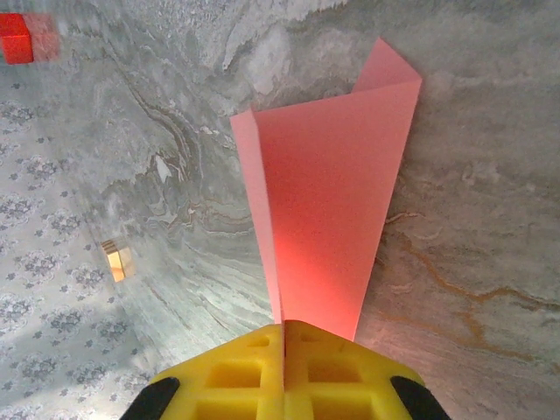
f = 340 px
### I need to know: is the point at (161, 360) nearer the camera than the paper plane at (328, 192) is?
No

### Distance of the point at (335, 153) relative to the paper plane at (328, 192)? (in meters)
That's roughly 0.012 m.

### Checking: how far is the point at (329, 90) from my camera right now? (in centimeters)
The camera is 9.6 cm from the point at (329, 90).

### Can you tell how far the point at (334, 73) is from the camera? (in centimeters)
9.2 cm.

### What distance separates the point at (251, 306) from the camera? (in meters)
Looks like 0.190 m.

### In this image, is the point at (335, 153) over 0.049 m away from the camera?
Yes

